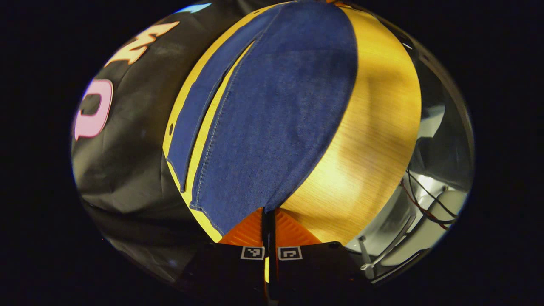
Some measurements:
- i need the depth for the surface at 297,63
Answer in millimetres. Leave out the unit.
= 123
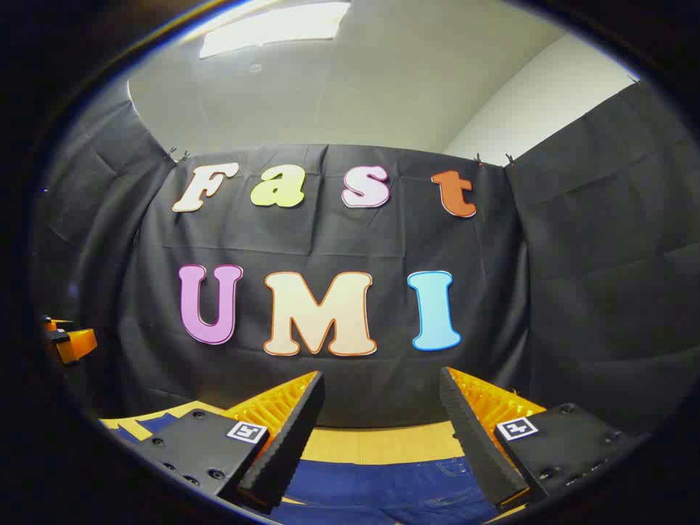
- i need the depth for the surface at 241,161
Answer in millimetres. Leave out the unit.
= 946
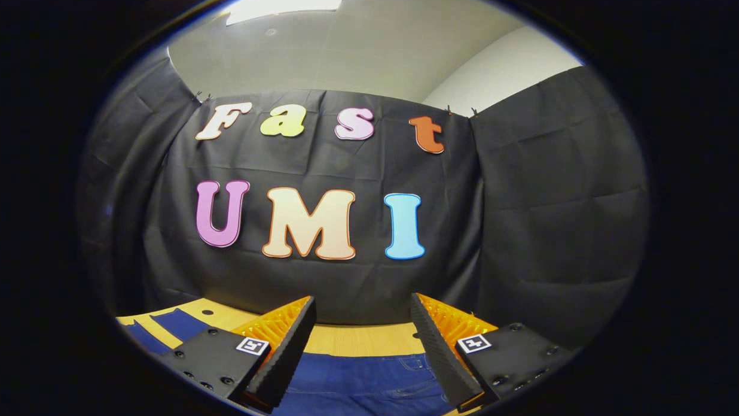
- i need the depth for the surface at 405,254
Answer in millimetres. Leave out the unit.
= 768
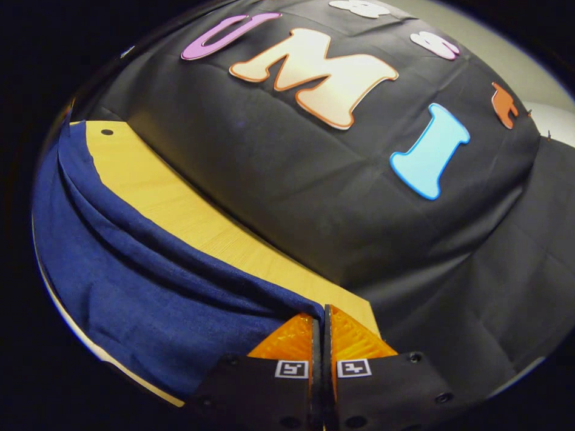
- i need the depth for the surface at 450,104
Answer in millimetres. Leave out the unit.
= 328
